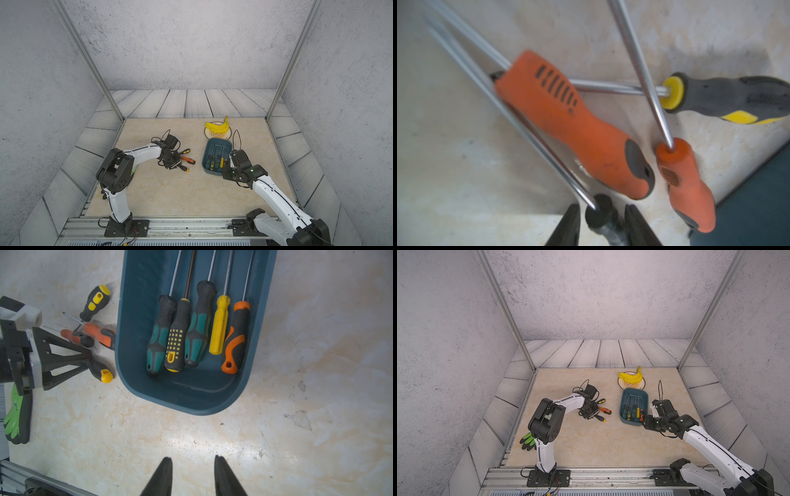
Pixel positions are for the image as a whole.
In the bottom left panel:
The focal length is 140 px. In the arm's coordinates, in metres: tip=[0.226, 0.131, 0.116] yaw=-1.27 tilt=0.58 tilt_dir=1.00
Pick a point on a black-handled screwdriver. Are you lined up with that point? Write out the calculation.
Black-handled screwdriver: at (100, 371)
Where the gripper would land: (223, 416)
Gap right in the picture ~ -0.228 m
Gap up in the picture ~ 0.057 m
Picture right, in the arm's axes = (cos(yaw), sin(yaw)) = (cos(-1.27), sin(-1.27)) = (0.296, -0.955)
Picture up, in the arm's axes = (-sin(yaw), cos(yaw)) = (0.955, 0.296)
Move = gap right * picture right + gap up * picture up = -0.228 * (0.296, -0.955) + 0.057 * (0.955, 0.296) = (-0.013, 0.235) m
Goal = tip + move = (0.226, 0.131) + (-0.013, 0.235) = (0.213, 0.366) m
Length of the move = sqrt((-0.013)**2 + 0.235**2) = 0.235 m
Lined up (within 0.02 m)? 0.235 >= 0.02, so no
